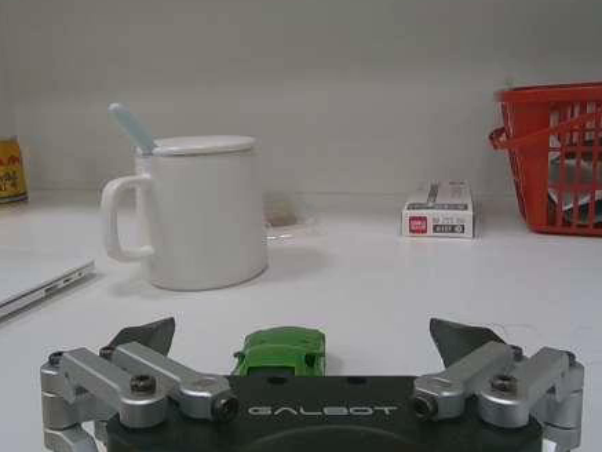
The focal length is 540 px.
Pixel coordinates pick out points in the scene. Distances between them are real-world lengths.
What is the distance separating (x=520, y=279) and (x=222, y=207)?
197 mm

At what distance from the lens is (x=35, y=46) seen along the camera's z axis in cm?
77.0

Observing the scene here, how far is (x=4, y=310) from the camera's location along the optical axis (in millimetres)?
323

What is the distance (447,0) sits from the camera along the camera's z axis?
0.569m

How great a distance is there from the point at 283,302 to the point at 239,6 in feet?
1.478

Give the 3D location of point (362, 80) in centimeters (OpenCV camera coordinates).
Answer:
(7.1, -16.8, 62.0)

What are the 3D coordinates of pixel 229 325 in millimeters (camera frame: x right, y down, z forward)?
(-40, 56, 302)

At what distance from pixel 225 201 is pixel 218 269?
4.5 cm

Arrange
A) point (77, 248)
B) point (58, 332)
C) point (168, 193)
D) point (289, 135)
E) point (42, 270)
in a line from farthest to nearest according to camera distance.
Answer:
point (289, 135)
point (77, 248)
point (42, 270)
point (168, 193)
point (58, 332)

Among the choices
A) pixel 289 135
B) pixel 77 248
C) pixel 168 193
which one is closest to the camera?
pixel 168 193

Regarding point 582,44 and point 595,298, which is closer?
point 595,298

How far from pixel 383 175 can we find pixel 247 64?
0.219m

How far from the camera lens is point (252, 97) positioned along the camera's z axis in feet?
2.205

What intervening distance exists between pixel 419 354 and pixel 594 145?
0.244 meters

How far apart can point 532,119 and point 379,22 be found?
0.821 ft

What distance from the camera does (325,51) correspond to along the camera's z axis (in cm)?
62.6

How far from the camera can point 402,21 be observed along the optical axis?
23.18 inches

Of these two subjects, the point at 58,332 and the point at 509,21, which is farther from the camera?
the point at 509,21

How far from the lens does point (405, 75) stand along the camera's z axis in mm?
603

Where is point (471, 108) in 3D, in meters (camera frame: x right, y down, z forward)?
(0.185, -0.128, 0.588)

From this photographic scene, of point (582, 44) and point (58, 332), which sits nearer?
point (58, 332)

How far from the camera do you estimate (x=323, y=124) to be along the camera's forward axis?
25.56 inches

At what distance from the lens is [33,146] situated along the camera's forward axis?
2.686 ft
